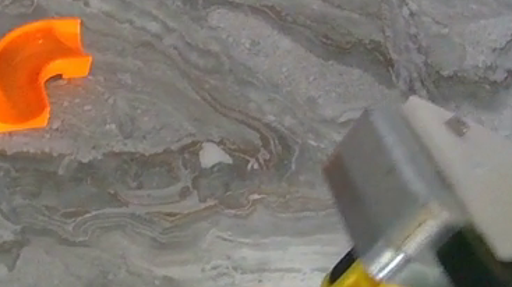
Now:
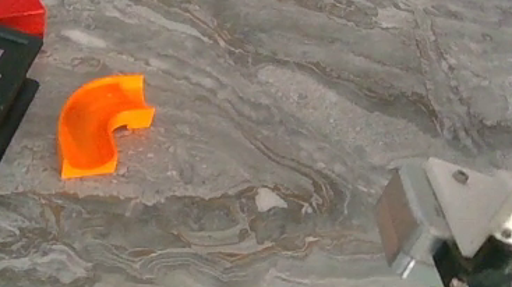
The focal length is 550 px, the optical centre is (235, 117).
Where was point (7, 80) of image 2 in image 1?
out of view
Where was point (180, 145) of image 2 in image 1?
[120, 96]
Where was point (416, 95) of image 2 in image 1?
[374, 43]
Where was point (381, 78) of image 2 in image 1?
[339, 24]
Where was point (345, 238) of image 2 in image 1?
[291, 195]
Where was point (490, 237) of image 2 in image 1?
moved
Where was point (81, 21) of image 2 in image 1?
out of view
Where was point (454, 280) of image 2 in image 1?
moved
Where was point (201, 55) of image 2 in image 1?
out of view
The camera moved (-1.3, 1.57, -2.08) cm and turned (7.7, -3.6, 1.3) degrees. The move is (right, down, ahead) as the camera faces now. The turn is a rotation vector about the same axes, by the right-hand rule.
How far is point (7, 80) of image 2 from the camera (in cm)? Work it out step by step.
Match in image 1: out of view, so can't triangulate
Estimated depth ~ 30.7 cm
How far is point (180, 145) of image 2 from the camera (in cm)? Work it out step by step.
Match in image 1: (120, 96)
Lens distortion: small
With the camera's turn undone = (120, 96) rotated by (-7.7, 3.6, -1.3) degrees = (156, 172)
Parallax in y = 172 - 145 = 27 px
Pixels from centre = 172 - 117 = 55 px
Depth = (focal length * move down - pixels from centre * move ahead) / parallax = (550 * 1.57 - 55 * (-2.08)) / 27 = (863.5 - (-114.4)) / 27 = 977.9 / 27 = 36.2 cm
